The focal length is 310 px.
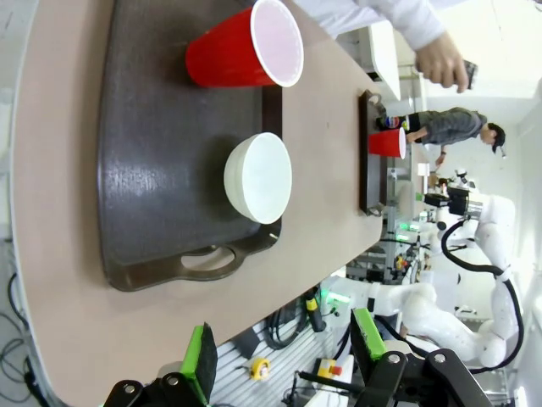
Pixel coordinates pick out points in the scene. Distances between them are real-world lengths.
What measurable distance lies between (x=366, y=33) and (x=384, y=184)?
2.097ft

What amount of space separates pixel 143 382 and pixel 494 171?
4.818 metres

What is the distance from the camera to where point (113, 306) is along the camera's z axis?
0.858ft

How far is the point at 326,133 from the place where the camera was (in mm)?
664

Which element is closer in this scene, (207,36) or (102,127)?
(102,127)

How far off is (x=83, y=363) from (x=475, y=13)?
4.912 m

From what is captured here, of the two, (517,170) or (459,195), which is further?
(517,170)

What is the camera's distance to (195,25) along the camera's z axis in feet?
1.051

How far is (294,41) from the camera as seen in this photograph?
0.311 meters

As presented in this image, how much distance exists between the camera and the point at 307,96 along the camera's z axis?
0.579m

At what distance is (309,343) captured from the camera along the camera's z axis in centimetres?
100.4

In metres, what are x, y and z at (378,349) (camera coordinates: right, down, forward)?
(0.039, 0.051, 0.098)

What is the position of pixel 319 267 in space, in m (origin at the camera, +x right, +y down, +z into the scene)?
(0.110, 0.134, 0.679)

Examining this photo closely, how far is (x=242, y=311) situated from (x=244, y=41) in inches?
14.20

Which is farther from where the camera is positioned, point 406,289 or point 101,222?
point 406,289

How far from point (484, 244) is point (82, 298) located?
0.967m

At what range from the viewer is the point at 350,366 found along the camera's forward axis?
1185mm

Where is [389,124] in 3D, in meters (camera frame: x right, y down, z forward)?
(0.410, -0.289, 0.977)

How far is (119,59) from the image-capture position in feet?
0.807

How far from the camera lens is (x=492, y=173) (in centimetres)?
364.2

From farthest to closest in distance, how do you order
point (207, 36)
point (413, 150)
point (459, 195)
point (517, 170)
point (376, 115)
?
point (517, 170)
point (413, 150)
point (376, 115)
point (459, 195)
point (207, 36)

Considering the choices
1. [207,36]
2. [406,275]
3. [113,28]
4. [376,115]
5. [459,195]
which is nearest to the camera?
[113,28]

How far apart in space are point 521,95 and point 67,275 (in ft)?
14.840
